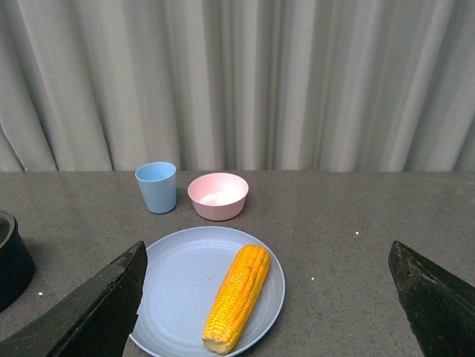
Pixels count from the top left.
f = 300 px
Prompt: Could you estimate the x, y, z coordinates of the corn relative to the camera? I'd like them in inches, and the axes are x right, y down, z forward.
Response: (0.2, 5.2, 14.6)

